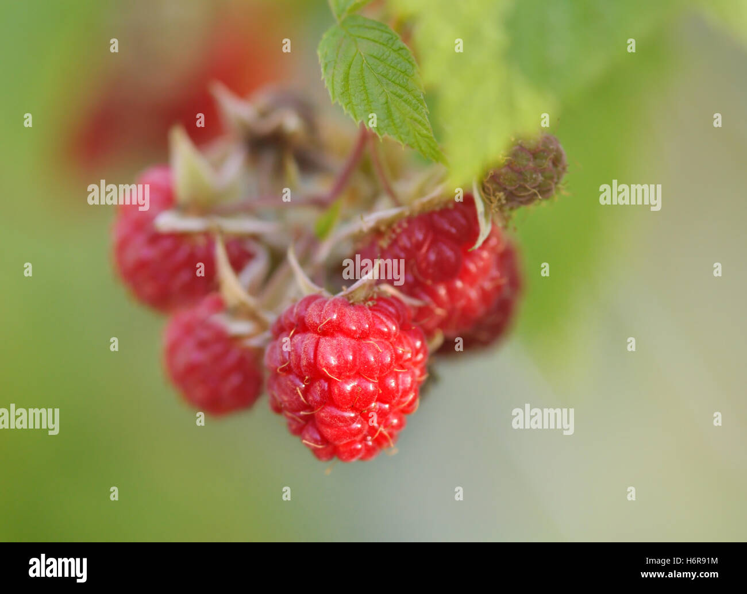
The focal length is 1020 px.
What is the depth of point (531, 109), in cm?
9.7
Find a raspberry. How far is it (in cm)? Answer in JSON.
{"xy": [345, 373], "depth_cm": 12.1}
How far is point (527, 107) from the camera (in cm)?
9.7
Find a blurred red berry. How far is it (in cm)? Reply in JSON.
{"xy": [447, 267], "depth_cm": 12.7}
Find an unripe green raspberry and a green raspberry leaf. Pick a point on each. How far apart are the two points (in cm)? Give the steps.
Unripe green raspberry: at (527, 173), depth ≈ 11.5 cm
Green raspberry leaf: at (376, 81), depth ≈ 11.3 cm
Difference across the image ≈ 2.0 cm
Depth difference = 11.5 - 11.3 = 0.2 cm
Straight-line distance = √(difference across the image² + depth difference²) = √(2.0² + 0.2²) = 2.0 cm
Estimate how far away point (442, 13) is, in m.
0.099
